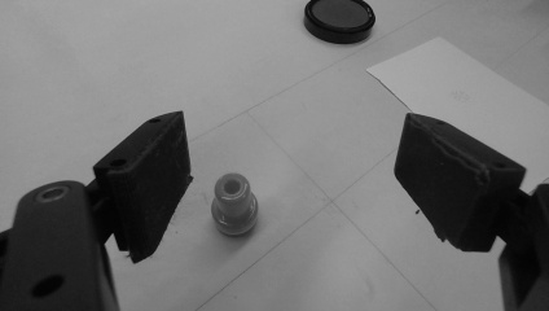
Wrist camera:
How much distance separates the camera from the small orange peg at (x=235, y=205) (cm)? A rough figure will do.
I'd say 14 cm.
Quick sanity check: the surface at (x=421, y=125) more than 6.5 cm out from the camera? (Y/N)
Y.
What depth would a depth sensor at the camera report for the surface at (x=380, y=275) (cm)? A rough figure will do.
Roughly 15 cm from the viewpoint.
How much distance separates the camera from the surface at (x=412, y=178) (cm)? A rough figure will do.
It's about 10 cm away.
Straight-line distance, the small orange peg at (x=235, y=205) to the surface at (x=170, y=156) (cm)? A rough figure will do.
~5 cm
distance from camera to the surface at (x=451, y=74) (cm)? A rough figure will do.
Depth: 25 cm.
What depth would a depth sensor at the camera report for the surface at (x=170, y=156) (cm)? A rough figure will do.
The depth is 9 cm.
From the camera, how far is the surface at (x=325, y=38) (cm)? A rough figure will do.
The surface at (x=325, y=38) sits about 26 cm away.
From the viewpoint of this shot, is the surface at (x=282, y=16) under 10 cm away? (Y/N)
N.
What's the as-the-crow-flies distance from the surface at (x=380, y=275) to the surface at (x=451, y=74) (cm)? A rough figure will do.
Around 19 cm.
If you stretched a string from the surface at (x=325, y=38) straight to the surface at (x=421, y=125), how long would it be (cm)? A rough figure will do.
About 20 cm, straight-line.
